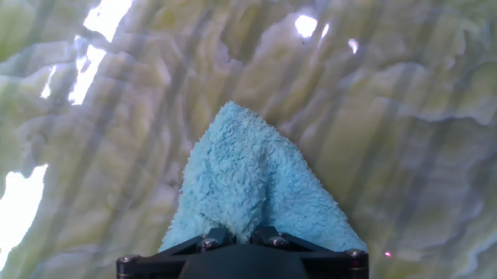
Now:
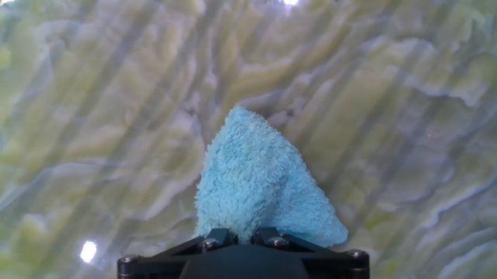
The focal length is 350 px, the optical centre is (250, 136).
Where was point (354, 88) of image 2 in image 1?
[344, 130]
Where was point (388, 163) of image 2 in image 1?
[399, 205]
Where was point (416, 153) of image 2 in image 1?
[428, 188]
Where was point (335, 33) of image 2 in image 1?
[312, 75]
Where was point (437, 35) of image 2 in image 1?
[424, 54]
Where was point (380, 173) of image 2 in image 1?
[392, 217]
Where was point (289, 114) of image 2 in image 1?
hidden
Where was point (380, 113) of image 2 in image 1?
[378, 152]
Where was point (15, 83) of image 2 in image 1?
out of view
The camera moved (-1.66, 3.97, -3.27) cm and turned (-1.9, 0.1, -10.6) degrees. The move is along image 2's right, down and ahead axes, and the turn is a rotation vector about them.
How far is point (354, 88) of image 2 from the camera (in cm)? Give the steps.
Same point in image 1: (344, 130)
Lens distortion: small
Without the rotation = (344, 130) rotated by (1.9, -0.1, 10.6) degrees = (344, 136)
Parallax in y = 136 - 88 = 48 px
Pixels from centre = 136 - 136 = 0 px
Depth = (focal length × move down - pixels from centre × move ahead) / parallax = (350 × 3.97 - 0 × (-3.27)) / 48 = (1389.5 - 0) / 48 = 1389.5 / 48 = 28.9 cm
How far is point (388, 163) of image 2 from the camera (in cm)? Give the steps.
Same point in image 1: (399, 205)
Lens distortion: small
Without the rotation = (399, 205) rotated by (1.9, -0.1, 10.6) degrees = (383, 219)
Parallax in y = 219 - 163 = 56 px
Pixels from centre = 219 - 136 = 83 px
Depth = (focal length × move down - pixels from centre × move ahead) / parallax = (350 × 3.97 - 83 × (-3.27)) / 56 = (1389.5 - (-271.41)) / 56 = 1660.91 / 56 = 29.7 cm
